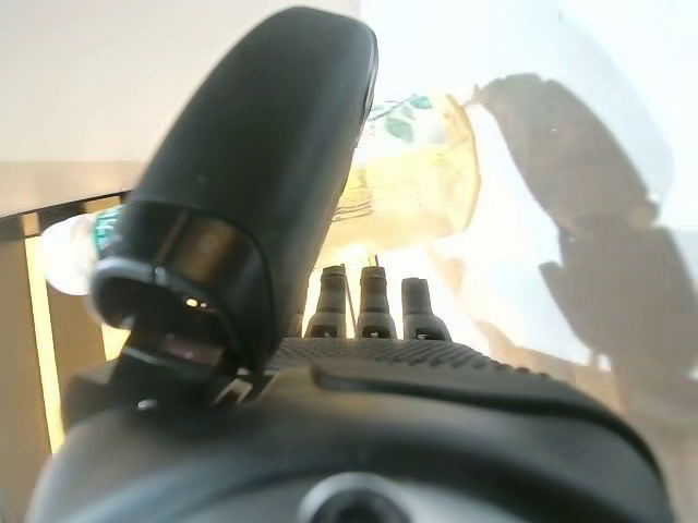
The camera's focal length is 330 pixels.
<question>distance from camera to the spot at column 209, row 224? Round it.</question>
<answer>Looks like 5 cm.</answer>
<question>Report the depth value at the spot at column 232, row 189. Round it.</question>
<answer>I'd estimate 5 cm.</answer>
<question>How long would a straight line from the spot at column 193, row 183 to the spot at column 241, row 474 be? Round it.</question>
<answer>approx 4 cm</answer>
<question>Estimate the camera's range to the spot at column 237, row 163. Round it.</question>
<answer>About 6 cm from the camera.</answer>
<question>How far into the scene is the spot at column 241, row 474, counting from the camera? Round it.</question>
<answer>The depth is 5 cm.</answer>
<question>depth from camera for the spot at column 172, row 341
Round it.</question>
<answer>I'd estimate 6 cm.</answer>
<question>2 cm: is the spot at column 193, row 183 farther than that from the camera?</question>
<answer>Yep</answer>
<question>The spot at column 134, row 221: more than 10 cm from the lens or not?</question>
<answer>Nope</answer>
